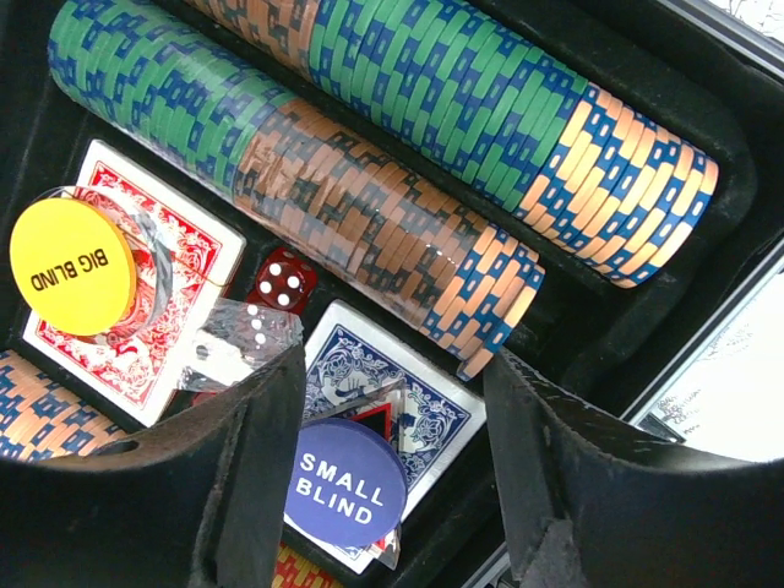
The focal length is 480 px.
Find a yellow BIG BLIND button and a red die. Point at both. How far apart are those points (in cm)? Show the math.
Yellow BIG BLIND button: pixel (70, 266), depth ≈ 16.3 cm
Red die: pixel (283, 283), depth ≈ 16.4 cm
Offset across the image ≈ 7.3 cm
Depth offset = 16.4 - 16.3 = 0.1 cm
Total distance = sqrt(offset across the image^2 + depth offset^2) = sqrt(7.3^2 + 0.1^2) = 7.3 cm
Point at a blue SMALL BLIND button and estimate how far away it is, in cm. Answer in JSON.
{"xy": [346, 484], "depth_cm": 16.0}
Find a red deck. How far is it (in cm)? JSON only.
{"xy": [118, 354], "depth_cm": 18.4}
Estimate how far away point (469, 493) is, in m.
0.15
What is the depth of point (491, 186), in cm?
12.8
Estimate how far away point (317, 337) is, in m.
0.17
